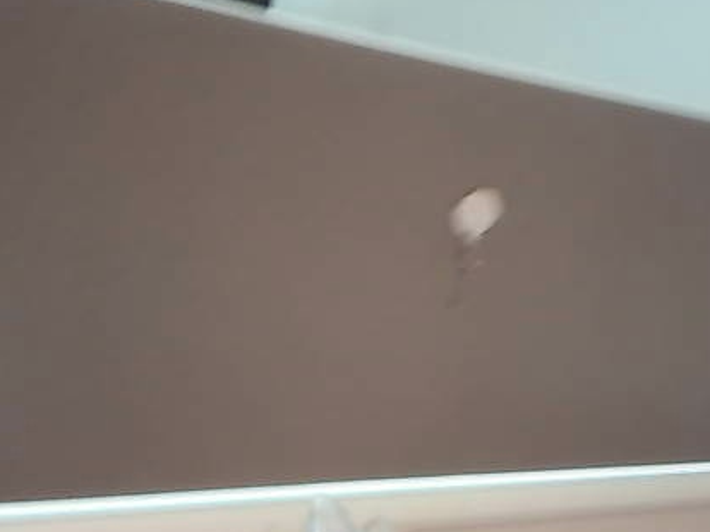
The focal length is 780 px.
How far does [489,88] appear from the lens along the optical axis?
1.541 ft

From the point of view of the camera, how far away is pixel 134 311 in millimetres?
447

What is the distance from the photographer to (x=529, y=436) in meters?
0.638

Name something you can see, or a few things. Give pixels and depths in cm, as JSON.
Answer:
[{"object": "partition", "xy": [321, 265], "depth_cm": 48.2}]

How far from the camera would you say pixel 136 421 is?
0.483 meters

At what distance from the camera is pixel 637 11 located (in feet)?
5.192

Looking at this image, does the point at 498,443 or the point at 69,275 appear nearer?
the point at 69,275

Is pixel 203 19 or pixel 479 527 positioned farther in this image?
pixel 479 527

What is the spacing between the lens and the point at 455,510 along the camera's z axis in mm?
622

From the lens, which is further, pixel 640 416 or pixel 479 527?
pixel 640 416

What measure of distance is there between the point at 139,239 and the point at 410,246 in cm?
17.0

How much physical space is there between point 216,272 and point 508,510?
1.118 ft

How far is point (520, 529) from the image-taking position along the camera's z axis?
2.036 feet

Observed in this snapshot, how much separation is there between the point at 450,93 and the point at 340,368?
0.639 ft

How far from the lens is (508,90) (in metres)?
0.476

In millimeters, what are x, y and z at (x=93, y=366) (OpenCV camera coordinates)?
(-152, 58, 455)

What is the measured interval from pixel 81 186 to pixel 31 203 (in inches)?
1.00

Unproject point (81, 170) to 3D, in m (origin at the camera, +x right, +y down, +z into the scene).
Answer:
(-0.139, -0.048, 0.400)
